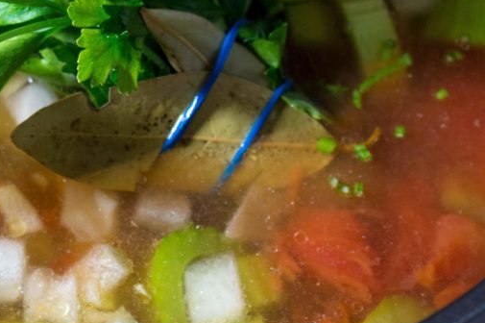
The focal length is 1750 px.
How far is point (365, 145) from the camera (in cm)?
43.2
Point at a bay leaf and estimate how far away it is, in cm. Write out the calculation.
Pixel: (146, 127)
Endpoints: (12, 136), (327, 134)
Apparent span = √((327 − 12)² + (136 − 134)²) = 315 px
Physical span ≈ 7.6 cm
Distance = focal length × physical span / apparent span = 1750 × 7.6 / 315 = 42.2 cm
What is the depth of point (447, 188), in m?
0.426
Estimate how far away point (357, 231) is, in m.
0.419
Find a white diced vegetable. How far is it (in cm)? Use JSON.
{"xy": [213, 293], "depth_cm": 40.9}
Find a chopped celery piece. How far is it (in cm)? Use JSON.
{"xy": [173, 280], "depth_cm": 41.1}
